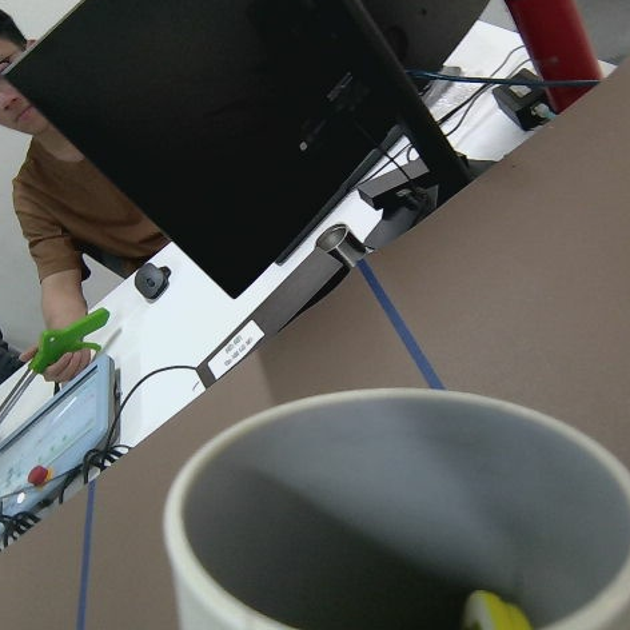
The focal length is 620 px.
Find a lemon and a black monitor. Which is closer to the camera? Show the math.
Lemon: pixel (495, 611), depth ≈ 12.1 cm
Black monitor: pixel (247, 110), depth ≈ 64.0 cm
Depths: 12.1 < 64.0
Closer to the camera: lemon
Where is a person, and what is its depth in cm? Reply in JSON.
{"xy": [62, 216], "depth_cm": 144.2}
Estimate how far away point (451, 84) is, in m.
1.00
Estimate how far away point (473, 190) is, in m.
0.63
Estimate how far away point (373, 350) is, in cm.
56.6
